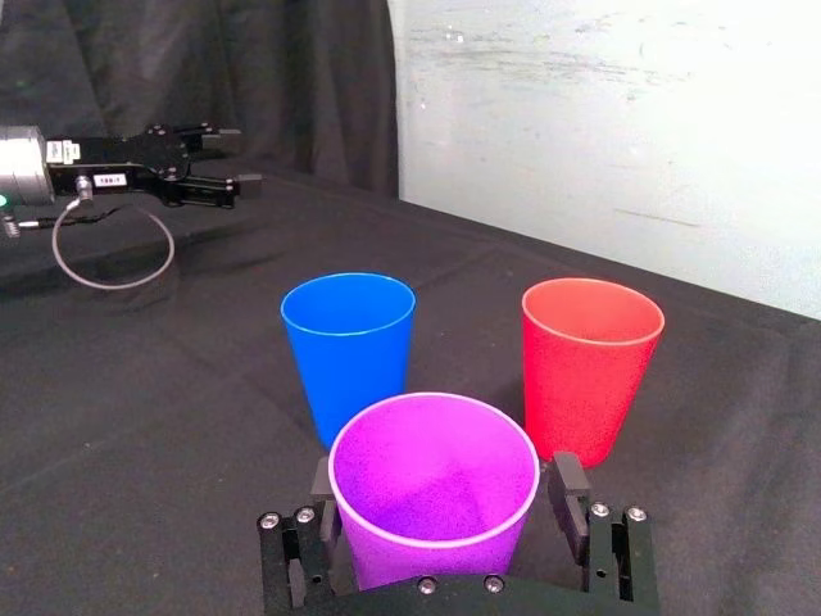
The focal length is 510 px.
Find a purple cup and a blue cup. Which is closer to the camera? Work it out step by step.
Purple cup: pixel (435, 493), depth ≈ 19.1 cm
Blue cup: pixel (347, 339), depth ≈ 21.6 cm
Depths: 19.1 < 21.6
Closer to the camera: purple cup
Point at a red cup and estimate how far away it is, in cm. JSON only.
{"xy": [592, 367], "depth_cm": 21.6}
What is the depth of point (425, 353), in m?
0.351
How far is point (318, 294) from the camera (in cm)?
26.6
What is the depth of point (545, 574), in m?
0.208
